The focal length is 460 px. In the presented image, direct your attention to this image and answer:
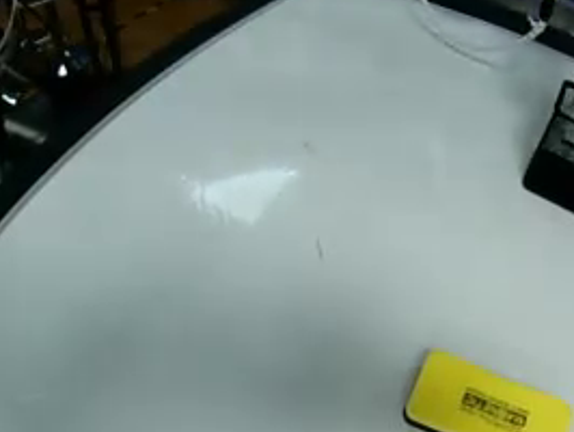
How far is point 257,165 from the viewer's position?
43.5 centimetres

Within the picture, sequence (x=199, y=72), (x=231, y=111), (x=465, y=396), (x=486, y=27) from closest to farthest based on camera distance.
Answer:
(x=465, y=396) → (x=231, y=111) → (x=199, y=72) → (x=486, y=27)

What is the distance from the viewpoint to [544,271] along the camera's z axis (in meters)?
0.340

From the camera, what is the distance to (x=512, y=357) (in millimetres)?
292

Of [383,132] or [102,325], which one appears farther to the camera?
[383,132]

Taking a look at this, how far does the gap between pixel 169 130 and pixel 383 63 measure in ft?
0.901

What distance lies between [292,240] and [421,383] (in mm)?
159

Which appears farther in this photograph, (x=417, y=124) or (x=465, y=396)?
(x=417, y=124)

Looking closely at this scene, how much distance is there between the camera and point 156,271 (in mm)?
363

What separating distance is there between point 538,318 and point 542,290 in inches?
1.15

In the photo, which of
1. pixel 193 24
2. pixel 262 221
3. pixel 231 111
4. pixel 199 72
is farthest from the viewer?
pixel 193 24

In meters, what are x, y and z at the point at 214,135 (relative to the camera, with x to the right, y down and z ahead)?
(-0.078, -0.084, 0.469)

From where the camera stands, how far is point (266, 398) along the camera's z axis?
289 mm

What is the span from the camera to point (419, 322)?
1.042ft

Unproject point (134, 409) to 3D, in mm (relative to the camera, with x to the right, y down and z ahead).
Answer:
(-114, 127, 288)

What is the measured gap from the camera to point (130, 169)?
444 millimetres

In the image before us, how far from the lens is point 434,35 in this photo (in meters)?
0.613

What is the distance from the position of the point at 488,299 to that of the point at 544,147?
0.163 meters

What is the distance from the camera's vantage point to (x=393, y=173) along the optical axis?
1.378 ft

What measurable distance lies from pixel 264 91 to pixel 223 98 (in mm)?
47

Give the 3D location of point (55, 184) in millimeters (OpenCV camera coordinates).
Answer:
(-251, -41, 441)

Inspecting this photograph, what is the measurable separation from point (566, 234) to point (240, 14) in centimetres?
55.9

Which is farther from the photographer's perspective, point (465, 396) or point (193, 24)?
point (193, 24)
